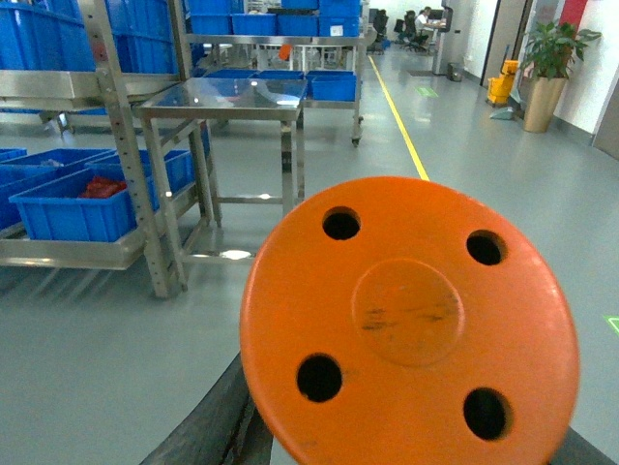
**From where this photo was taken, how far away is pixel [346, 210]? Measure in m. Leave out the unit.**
0.090

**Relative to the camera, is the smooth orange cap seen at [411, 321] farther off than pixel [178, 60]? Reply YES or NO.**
NO.

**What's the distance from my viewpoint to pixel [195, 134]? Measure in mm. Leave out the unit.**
1876

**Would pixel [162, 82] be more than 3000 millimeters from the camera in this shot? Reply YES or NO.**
NO.

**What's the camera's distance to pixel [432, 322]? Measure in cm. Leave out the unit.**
7.8

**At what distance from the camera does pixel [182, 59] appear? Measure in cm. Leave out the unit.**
172.1

